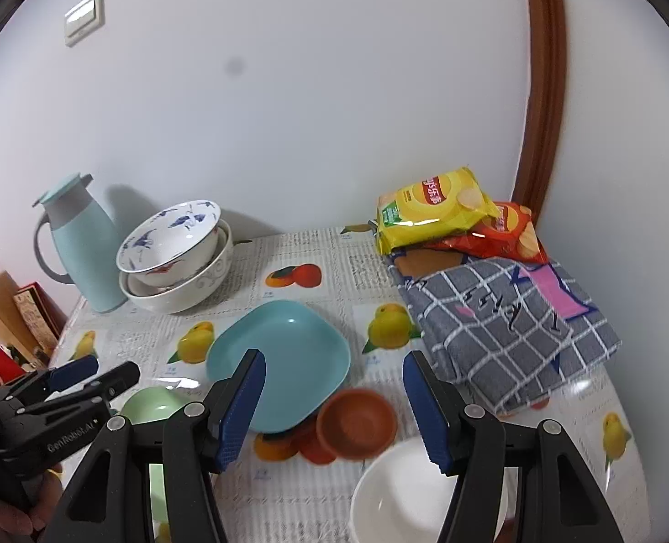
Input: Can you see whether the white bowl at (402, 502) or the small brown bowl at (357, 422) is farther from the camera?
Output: small brown bowl
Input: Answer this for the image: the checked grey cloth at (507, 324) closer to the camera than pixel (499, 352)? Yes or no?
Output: No.
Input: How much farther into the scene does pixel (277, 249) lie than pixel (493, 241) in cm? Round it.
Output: 10
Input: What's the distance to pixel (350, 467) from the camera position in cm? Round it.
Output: 21
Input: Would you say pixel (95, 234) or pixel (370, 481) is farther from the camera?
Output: pixel (95, 234)
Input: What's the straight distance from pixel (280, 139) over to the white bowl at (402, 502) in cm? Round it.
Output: 49
